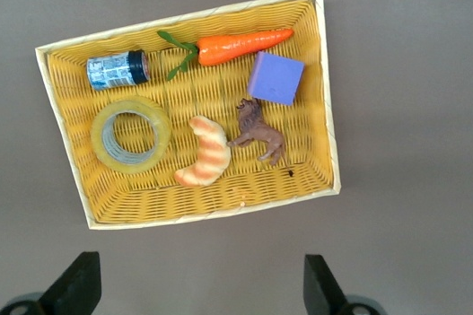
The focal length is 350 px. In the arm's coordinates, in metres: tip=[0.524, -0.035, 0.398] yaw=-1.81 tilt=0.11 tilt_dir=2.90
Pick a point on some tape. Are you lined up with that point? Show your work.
Tape: pixel (121, 161)
Going straight down, the gripper lands at: (218, 120)
Offset right in the picture ≈ -0.145 m
Offset up in the picture ≈ -0.053 m
Picture right, in the arm's axes = (cos(yaw), sin(yaw)) = (cos(-1.81), sin(-1.81)) = (-0.237, -0.972)
Picture up, in the arm's axes = (-sin(yaw), cos(yaw)) = (0.972, -0.237)
Move = offset right × picture right + offset up × picture up = -0.145 × (-0.237, -0.972) + (-0.053) × (0.972, -0.237) = (-0.017, 0.154) m
Target = tip + move = (0.524, -0.035) + (-0.017, 0.154) = (0.507, 0.119) m
Length of the move = √((-0.017)² + 0.154²) = 0.155 m
Lined up (within 0.02 m)? 0.155 ≥ 0.02, so no
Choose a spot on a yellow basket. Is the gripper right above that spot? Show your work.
Yellow basket: pixel (119, 201)
Going straight down, the gripper lands at: (218, 120)
Offset right in the picture ≈ -0.160 m
Offset up in the picture ≈ -0.125 m
Picture right, in the arm's axes = (cos(yaw), sin(yaw)) = (cos(-1.81), sin(-1.81)) = (-0.237, -0.972)
Picture up, in the arm's axes = (-sin(yaw), cos(yaw)) = (0.972, -0.237)
Move = offset right × picture right + offset up × picture up = -0.160 × (-0.237, -0.972) + (-0.125) × (0.972, -0.237) = (-0.084, 0.185) m
Target = tip + move = (0.524, -0.035) + (-0.084, 0.185) = (0.440, 0.150) m
Length of the move = √((-0.084)² + 0.185²) = 0.203 m
Lined up (within 0.02 m)? 0.203 ≥ 0.02, so no
